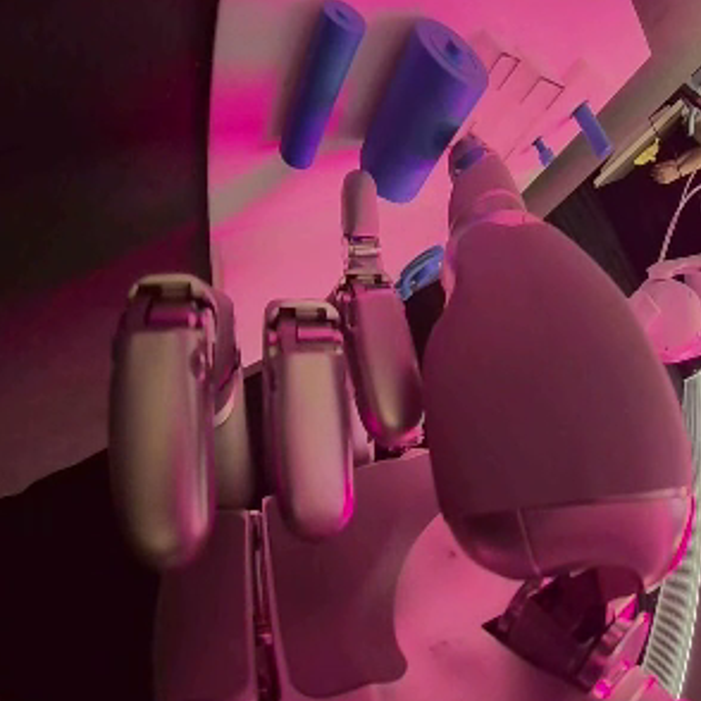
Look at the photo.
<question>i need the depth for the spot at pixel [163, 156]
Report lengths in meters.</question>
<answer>Somewhere near 0.098 meters.</answer>
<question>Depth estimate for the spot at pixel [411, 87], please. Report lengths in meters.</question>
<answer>I'd estimate 0.092 meters.</answer>
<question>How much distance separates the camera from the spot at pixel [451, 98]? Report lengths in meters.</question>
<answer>0.089 meters or so.</answer>
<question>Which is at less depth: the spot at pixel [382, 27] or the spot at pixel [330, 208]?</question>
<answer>The spot at pixel [382, 27] is nearer.</answer>
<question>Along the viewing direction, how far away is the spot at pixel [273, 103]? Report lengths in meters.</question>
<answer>The camera is 0.099 meters from the spot at pixel [273, 103].</answer>
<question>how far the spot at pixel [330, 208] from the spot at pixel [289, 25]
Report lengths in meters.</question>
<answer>Around 0.102 meters, point to point.</answer>
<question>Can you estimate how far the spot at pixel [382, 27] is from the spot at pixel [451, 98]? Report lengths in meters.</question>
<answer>It's about 0.033 meters.</answer>
